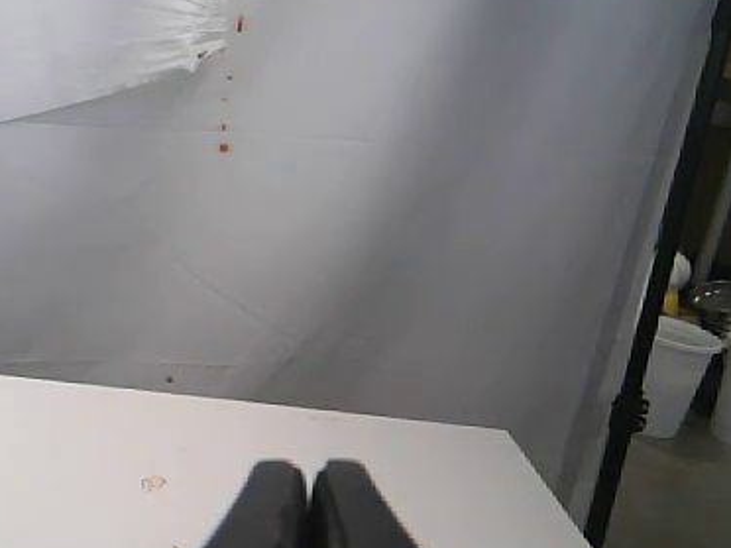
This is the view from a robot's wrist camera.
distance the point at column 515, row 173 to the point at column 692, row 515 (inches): 72.2
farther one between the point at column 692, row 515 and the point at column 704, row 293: point at column 704, row 293
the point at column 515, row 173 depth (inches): 41.9
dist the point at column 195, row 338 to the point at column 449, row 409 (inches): 12.2
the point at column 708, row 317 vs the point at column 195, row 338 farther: point at column 708, row 317
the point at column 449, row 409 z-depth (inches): 44.8
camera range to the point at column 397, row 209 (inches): 41.4
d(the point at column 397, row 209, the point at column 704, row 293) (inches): 111.9
